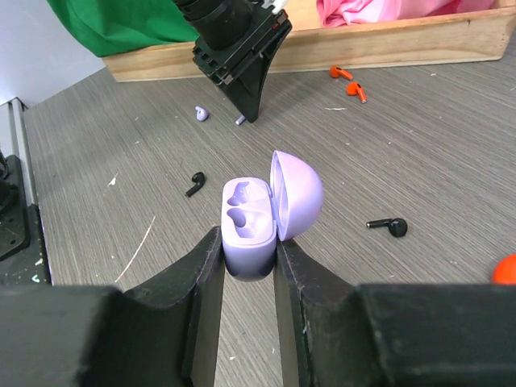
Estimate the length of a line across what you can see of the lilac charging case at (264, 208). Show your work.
Real span ≈ 4.5 cm
Endpoints: (224, 254), (305, 163)
Span in pixels = √((305 - 224)² + (254 - 163)²) = 122 px
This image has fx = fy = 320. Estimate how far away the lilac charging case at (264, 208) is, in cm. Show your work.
Distance from the camera = focal length × real span / span in pixels = 320 × 4.5 / 122 = 11.8 cm
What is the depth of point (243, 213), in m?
0.125
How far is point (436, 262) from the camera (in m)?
0.249
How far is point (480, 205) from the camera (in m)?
0.267
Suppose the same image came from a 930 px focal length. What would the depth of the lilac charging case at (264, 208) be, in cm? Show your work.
Distance from the camera = focal length × real span / span in pixels = 930 × 4.5 / 122 = 34.3 cm
